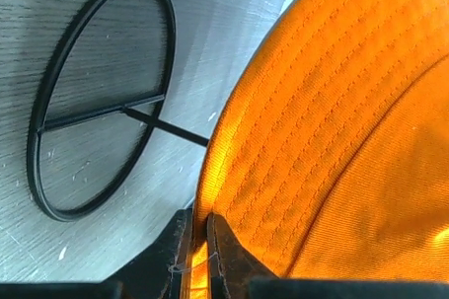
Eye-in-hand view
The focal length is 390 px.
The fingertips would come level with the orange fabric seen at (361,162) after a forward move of 0.5 in.
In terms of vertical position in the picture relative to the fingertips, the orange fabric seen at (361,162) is further up.
